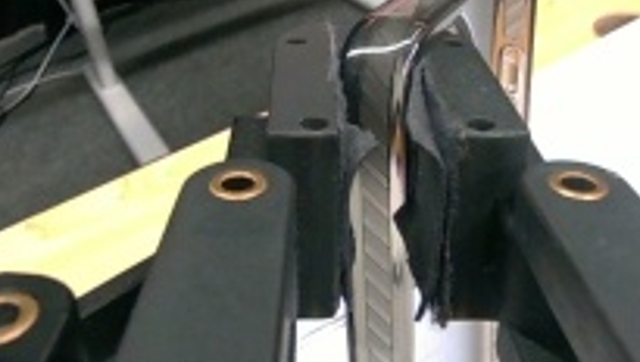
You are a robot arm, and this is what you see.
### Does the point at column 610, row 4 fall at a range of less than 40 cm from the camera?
No.

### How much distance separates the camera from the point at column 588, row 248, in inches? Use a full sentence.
The point at column 588, row 248 has a depth from the camera of 2.7 in.

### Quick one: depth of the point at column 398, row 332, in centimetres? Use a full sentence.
Relative to the camera, the point at column 398, row 332 sits at a depth of 11.0 cm.

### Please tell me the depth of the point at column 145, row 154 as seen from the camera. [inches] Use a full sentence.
The range from the camera to the point at column 145, row 154 is 57.4 in.

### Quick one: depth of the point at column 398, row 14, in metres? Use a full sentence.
The point at column 398, row 14 appears at a camera distance of 0.103 m.

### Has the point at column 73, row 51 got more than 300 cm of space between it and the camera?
No.

